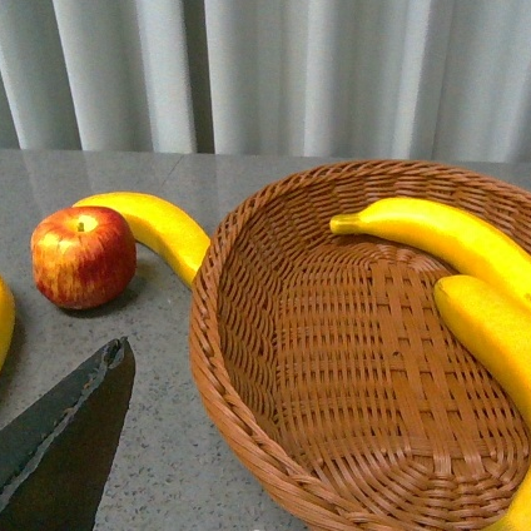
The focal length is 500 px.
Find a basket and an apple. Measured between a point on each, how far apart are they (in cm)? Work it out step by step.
Basket: at (338, 390), depth ≈ 28.1 cm
Apple: at (83, 246), depth ≈ 33.2 cm
Gap in the image plane ≈ 18.3 cm
Depth gap = 33.2 - 28.1 = 5.1 cm
Distance = √(gap in the image plane² + depth gap²) = √(18.3² + 5.1²) = 19.0 cm
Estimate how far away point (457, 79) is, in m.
0.61
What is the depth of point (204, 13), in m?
0.57
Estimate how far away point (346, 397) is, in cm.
27.6
